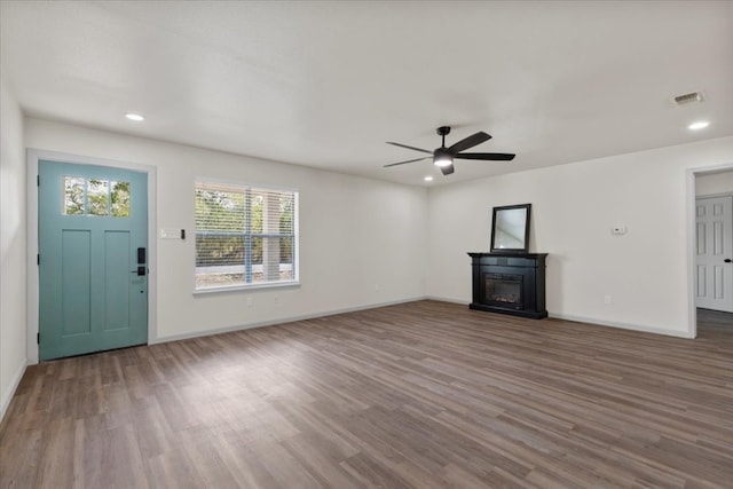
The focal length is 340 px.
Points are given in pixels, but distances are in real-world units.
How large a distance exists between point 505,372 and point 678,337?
10.1ft

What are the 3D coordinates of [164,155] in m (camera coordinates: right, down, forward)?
(-2.64, -1.17, 4.42)

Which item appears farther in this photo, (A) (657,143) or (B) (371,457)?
(A) (657,143)

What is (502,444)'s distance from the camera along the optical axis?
211 cm

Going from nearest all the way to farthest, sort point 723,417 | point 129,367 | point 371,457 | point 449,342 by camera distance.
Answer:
point 371,457 → point 723,417 → point 129,367 → point 449,342

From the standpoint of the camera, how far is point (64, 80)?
2.78 m

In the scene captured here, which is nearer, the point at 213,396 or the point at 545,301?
the point at 213,396

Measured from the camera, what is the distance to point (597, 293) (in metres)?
5.34

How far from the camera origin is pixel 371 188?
6.80 m

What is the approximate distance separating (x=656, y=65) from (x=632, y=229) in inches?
125

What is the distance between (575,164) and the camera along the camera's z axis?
5562 millimetres

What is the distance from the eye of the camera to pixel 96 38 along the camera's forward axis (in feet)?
7.27

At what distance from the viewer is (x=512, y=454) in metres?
2.02

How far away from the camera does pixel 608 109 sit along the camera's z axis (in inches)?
134

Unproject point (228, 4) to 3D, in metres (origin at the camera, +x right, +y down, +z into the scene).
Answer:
(-0.78, -1.35, 1.90)

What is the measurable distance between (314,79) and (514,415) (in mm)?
3019

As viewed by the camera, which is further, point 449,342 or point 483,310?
point 483,310

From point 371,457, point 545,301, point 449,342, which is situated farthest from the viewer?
point 545,301

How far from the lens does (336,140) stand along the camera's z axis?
4.34 m

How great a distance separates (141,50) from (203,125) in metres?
1.49

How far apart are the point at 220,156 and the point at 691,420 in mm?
5657

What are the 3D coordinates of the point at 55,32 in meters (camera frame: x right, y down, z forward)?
(-1.98, -1.35, 2.16)

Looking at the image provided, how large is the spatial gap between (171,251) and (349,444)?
3.59m
